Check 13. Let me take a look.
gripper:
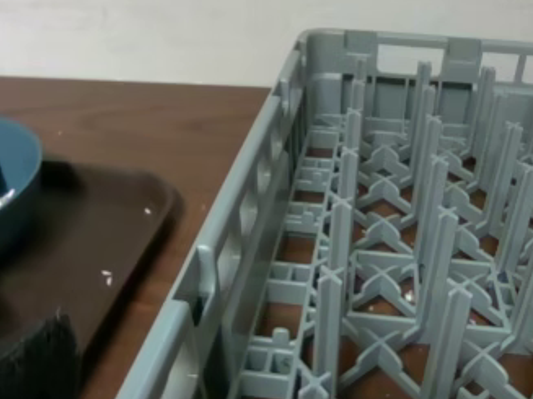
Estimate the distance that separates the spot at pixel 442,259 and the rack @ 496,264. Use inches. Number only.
3
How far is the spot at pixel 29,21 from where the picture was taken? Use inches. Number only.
24
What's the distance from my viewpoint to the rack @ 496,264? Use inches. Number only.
13
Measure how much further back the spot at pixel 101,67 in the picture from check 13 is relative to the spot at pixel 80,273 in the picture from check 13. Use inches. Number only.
10
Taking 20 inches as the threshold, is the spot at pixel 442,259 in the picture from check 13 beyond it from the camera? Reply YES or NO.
NO
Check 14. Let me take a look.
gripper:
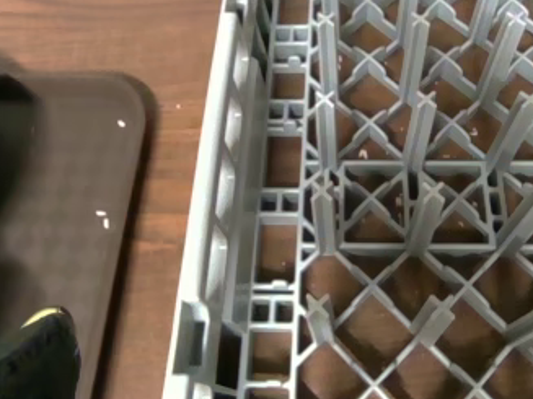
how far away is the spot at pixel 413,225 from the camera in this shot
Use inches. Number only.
11
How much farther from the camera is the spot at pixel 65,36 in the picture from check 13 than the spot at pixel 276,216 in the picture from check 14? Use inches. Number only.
11
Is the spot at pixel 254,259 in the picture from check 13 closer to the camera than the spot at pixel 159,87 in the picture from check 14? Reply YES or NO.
YES
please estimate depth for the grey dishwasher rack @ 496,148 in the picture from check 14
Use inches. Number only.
12
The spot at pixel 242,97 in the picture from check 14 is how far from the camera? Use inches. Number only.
12
